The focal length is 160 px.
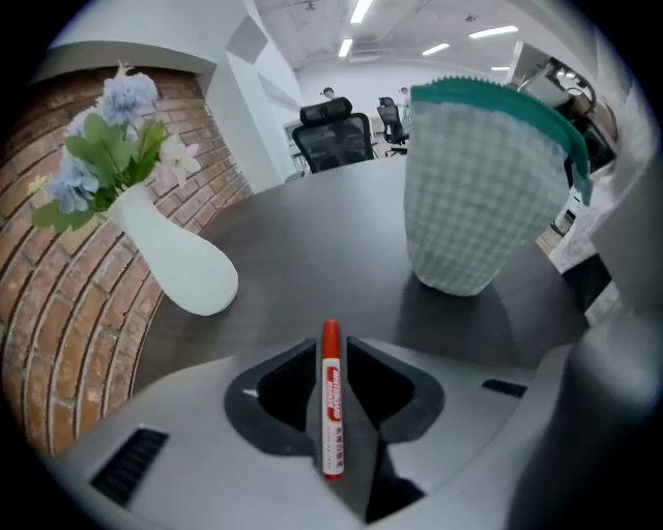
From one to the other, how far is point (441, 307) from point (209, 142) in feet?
3.225

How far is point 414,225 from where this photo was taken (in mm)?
120

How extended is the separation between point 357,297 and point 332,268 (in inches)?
2.26

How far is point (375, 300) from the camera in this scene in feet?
0.556

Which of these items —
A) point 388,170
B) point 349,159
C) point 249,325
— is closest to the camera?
point 249,325

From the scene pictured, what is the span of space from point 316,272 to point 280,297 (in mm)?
60

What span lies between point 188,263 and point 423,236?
10.28 inches

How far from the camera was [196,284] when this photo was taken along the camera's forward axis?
0.540 feet

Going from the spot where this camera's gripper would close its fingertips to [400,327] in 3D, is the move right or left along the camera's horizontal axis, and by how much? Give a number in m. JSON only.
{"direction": "right", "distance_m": 0.060}

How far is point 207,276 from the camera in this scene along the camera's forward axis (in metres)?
0.178

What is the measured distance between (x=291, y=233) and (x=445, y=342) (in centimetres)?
28.8

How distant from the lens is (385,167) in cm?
42.1

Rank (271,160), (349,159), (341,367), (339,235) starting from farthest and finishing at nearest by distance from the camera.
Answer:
(349,159) → (271,160) → (339,235) → (341,367)

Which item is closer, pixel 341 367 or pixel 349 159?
pixel 341 367

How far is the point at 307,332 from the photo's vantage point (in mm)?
163

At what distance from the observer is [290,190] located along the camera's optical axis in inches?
17.90

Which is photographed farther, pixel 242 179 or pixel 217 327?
pixel 242 179

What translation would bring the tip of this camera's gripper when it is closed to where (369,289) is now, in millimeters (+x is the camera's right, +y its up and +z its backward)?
(35, 24, -70)

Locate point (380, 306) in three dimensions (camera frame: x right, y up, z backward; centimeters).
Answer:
(5.2, -4.6, -16.3)

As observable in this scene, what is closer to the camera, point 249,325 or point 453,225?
point 453,225

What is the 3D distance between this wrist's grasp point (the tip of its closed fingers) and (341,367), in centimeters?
4.9

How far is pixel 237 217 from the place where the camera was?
0.428 meters

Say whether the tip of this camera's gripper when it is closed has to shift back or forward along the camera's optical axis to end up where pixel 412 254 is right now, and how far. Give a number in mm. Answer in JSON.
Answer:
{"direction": "forward", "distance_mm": 36}

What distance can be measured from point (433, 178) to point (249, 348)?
0.794ft

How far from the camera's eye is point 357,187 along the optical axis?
360mm

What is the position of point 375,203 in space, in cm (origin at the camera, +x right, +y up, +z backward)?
(8.6, 12.3, -29.7)

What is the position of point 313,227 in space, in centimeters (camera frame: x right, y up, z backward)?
(-3.6, 7.1, -29.0)
